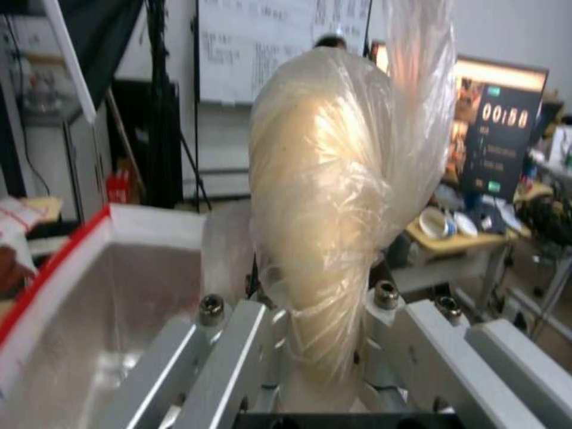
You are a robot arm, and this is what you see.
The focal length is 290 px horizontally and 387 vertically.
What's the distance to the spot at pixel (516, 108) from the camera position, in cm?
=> Its depth is about 99.1 centimeters.
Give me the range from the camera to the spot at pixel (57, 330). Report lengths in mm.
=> Depth: 226 millimeters.
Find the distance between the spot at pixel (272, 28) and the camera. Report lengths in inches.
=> Approximately 90.9 inches.
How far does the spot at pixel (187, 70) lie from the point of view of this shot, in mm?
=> Somewhere near 2278 millimeters.
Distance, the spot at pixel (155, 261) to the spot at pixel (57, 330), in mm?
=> Roughly 96 millimeters.
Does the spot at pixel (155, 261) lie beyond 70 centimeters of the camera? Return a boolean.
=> false
